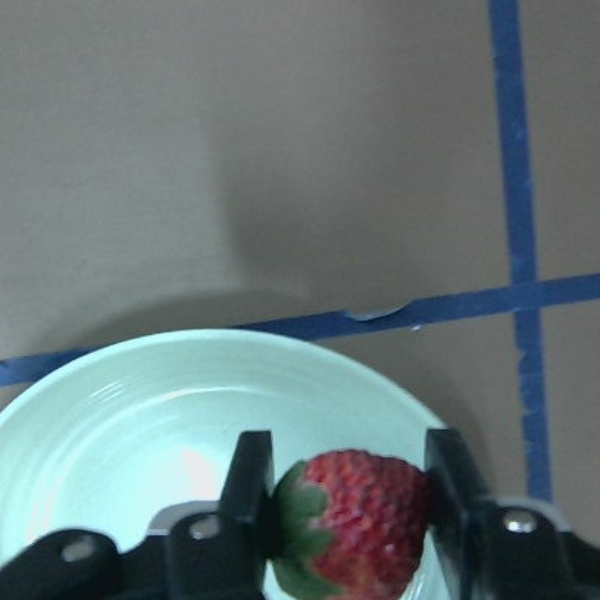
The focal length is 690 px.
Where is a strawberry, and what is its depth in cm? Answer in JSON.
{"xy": [352, 508], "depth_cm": 13.5}
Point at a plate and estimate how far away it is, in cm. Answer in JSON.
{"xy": [122, 436], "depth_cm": 24.0}
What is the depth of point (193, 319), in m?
0.240
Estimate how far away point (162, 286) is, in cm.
23.6
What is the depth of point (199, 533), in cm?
10.9
